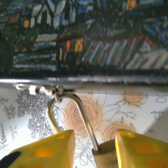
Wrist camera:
Input: Which way must you shift to be aligned with the small metal clasp at (47, 90): left or right? Tell me briefly.
Output: Left.
Input: Work out how far the gripper fingertips are from the small brass-coloured padlock at (105, 154). Tell me briefly.
Output: That's about 2.0 centimetres.
Input: To aim straight at the small metal clasp at (47, 90), how far up or down in the gripper's frame should the gripper travel? Tell me briefly.
Output: Jog 3.8 centimetres up.
Input: So how far away from us is the small metal clasp at (47, 90) in this picture? Tell me briefly.
Output: Maybe 7.3 centimetres.
